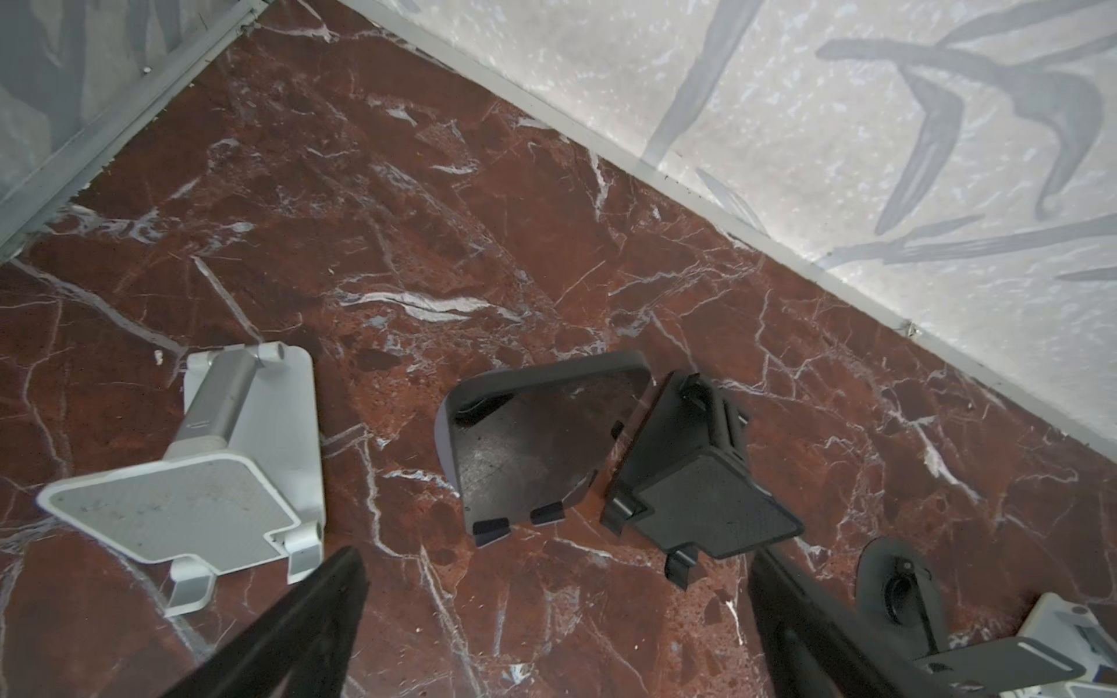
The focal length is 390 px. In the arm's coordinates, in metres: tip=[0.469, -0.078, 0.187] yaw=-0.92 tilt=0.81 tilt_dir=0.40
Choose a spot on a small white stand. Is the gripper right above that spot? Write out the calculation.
Small white stand: at (199, 502)
Spot straight below the gripper: (492, 523)
Gap right in the picture: about -0.126 m
Gap up in the picture: about 0.013 m
Picture right, in the arm's axes = (cos(yaw), sin(yaw)) = (cos(-0.92), sin(-0.92)) = (0.606, -0.796)
Picture up, in the arm's axes = (-sin(yaw), cos(yaw)) = (0.796, 0.606)
Move = gap right * picture right + gap up * picture up = -0.126 * (0.606, -0.796) + 0.013 * (0.796, 0.606) = (-0.066, 0.108) m
Goal = tip + move = (0.469, -0.078) + (-0.066, 0.108) = (0.403, 0.030) m
Length of the move = sqrt((-0.066)^2 + 0.108^2) = 0.127 m
Lined up (within 0.02 m)? 0.127 >= 0.02, so no
